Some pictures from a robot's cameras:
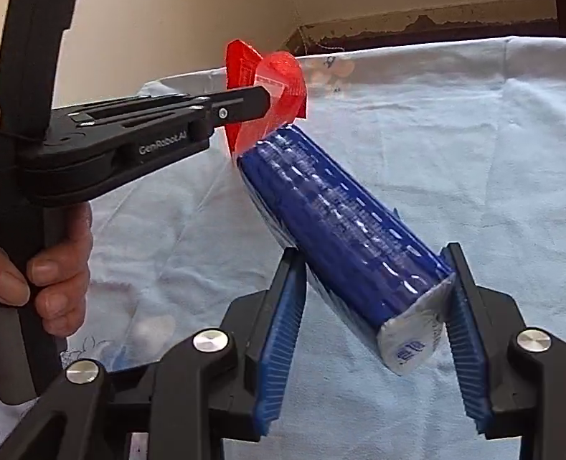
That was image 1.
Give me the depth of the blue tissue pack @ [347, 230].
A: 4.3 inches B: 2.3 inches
A
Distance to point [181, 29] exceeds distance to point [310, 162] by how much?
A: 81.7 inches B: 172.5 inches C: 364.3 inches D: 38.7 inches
D
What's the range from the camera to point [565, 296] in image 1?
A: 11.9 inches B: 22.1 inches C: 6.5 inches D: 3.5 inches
C
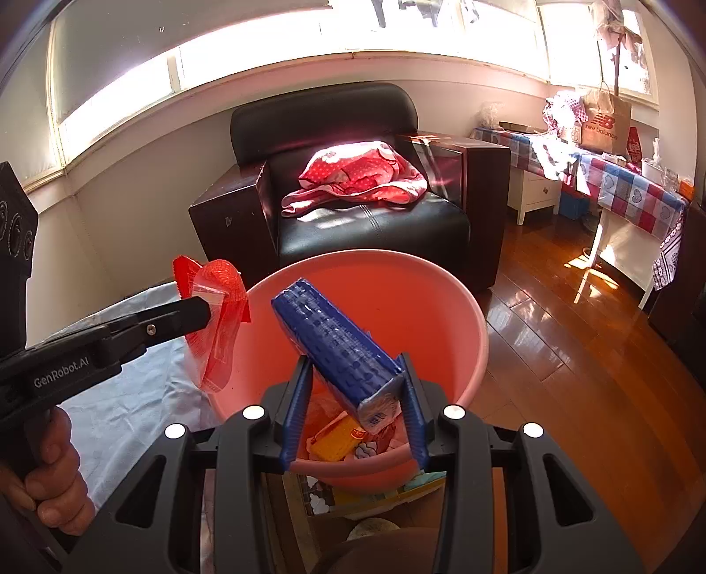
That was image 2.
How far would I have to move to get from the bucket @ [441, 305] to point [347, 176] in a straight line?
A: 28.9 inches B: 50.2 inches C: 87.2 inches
A
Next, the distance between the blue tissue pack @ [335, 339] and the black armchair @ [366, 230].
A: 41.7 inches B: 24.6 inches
B
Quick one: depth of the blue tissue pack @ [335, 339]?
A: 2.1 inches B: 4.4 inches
B
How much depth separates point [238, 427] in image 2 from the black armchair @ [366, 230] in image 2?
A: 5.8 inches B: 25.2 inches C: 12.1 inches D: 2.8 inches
B
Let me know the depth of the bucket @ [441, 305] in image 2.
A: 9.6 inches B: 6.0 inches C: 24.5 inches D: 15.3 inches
A
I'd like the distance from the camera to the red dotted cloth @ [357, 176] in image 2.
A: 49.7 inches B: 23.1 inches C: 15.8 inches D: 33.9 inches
D
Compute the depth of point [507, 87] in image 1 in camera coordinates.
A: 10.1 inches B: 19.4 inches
A
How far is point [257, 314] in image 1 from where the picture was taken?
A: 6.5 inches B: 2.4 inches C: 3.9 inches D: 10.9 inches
C
